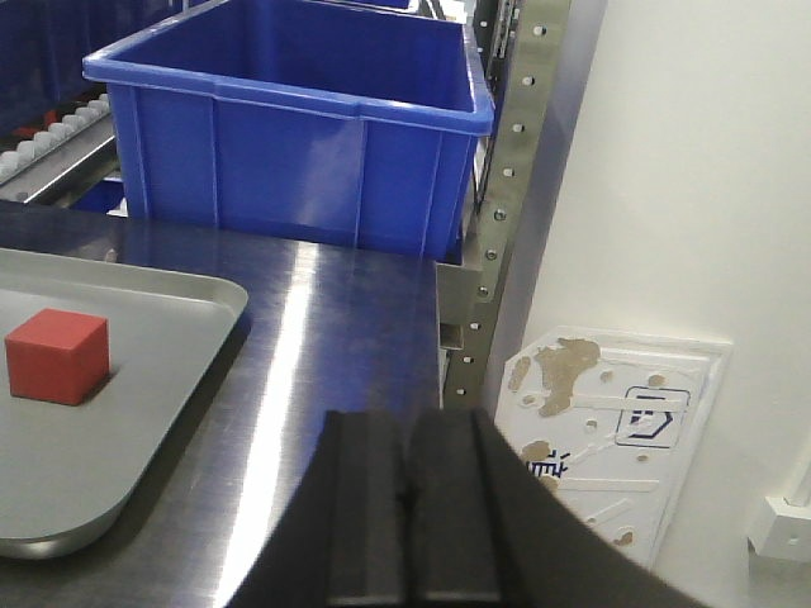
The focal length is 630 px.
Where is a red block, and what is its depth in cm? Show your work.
Position in the image: (57, 354)
Opposite edges: (57, 310), (57, 402)
Span in pixels = 402 − 310 = 92 px
Actual span ≈ 4.8 cm
Depth = focal length × actual span ÷ span in pixels = 630 × 4.8 ÷ 92 = 32.9 cm
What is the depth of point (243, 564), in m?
0.264
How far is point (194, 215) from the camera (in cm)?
59.2
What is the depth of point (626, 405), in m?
0.875
